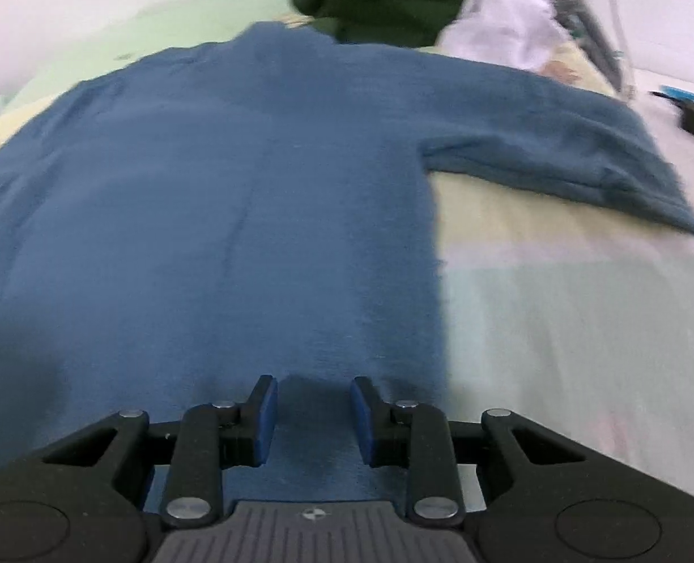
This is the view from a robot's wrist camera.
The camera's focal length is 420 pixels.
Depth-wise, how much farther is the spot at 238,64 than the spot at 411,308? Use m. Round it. 0.12 m.
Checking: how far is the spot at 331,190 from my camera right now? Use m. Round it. 0.23 m.
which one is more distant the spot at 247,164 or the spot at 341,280 The spot at 247,164.
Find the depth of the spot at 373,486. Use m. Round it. 0.15 m.
